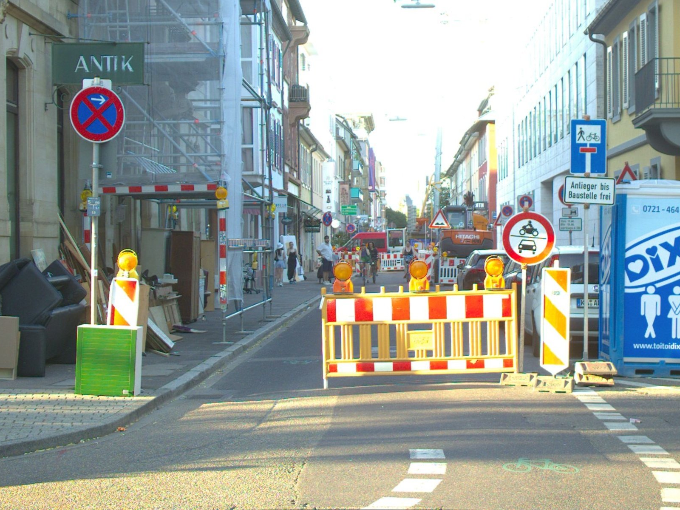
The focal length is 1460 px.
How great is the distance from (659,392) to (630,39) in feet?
85.1

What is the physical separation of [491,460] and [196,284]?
17.8m

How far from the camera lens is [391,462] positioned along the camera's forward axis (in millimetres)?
10230

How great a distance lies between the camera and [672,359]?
1680 centimetres

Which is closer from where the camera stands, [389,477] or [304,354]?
[389,477]

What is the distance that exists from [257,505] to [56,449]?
3265mm

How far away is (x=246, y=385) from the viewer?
55.3ft

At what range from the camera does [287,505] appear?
8.52 m

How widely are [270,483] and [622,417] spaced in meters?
4.83

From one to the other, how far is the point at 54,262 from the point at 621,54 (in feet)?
86.3

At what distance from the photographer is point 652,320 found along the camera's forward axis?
661 inches

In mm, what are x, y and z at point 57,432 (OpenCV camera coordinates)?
(-2305, 1431, 11879)

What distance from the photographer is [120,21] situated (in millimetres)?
22309

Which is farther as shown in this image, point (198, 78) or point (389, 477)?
point (198, 78)

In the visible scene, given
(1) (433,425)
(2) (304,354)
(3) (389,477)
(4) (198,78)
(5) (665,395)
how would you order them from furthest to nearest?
(4) (198,78) → (2) (304,354) → (5) (665,395) → (1) (433,425) → (3) (389,477)

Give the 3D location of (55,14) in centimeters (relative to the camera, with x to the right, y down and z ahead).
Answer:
(-386, -323, 1972)

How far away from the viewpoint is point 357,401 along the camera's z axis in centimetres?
1447

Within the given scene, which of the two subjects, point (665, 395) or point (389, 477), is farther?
point (665, 395)

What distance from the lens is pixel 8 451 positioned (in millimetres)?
10857

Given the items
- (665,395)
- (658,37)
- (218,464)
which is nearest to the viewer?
(218,464)

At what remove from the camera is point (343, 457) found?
10.5m

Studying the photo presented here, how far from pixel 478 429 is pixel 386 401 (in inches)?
97.8

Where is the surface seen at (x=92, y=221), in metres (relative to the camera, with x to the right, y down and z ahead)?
(-3.93, -0.52, 23.11)
